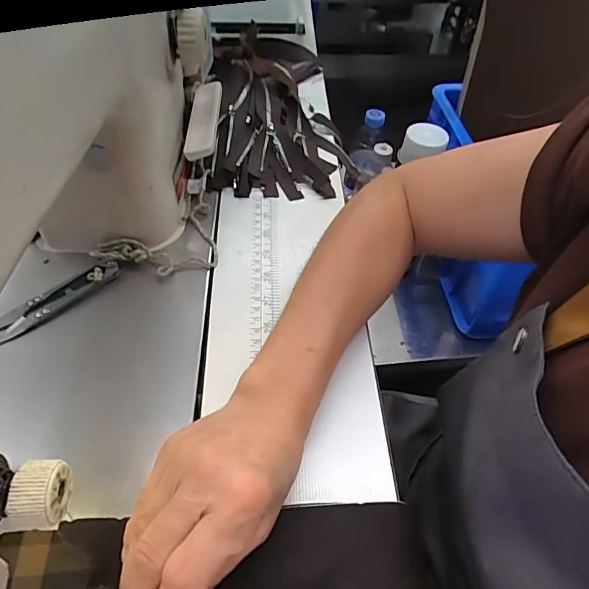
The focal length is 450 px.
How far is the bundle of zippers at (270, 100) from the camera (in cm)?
51.7
